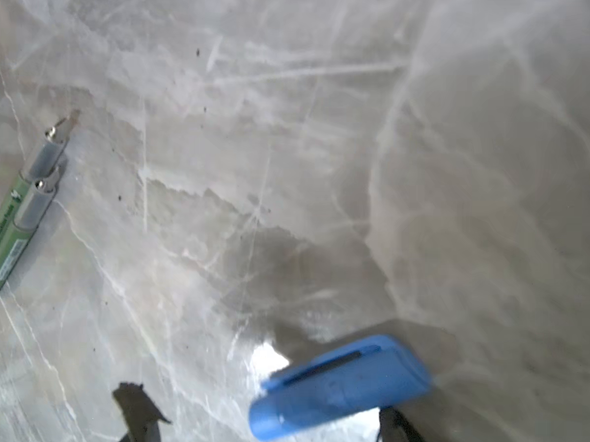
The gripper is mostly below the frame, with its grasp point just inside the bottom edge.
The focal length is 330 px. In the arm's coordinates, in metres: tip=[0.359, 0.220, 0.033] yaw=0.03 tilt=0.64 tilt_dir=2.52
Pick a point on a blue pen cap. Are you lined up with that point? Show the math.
Blue pen cap: pixel (342, 387)
Going straight down, the gripper lands at: (274, 418)
Gap right in the image ~ 0.019 m
Gap up in the image ~ 0.011 m
Image right, in the arm's axes = (cos(yaw), sin(yaw)) = (cos(0.03), sin(0.03)) = (1.000, 0.030)
Image up, in the arm's axes = (-sin(yaw), cos(yaw)) = (-0.030, 1.000)
Move = gap right * image right + gap up * image up = 0.019 * (1.000, 0.030) + 0.011 * (-0.030, 1.000) = (0.019, 0.012) m
Target = tip + move = (0.359, 0.220) + (0.019, 0.012) = (0.378, 0.232) m
Length of the move = sqrt(0.019**2 + 0.012**2) = 0.022 m
Lined up (within 0.02 m)? 0.022 >= 0.02, so no
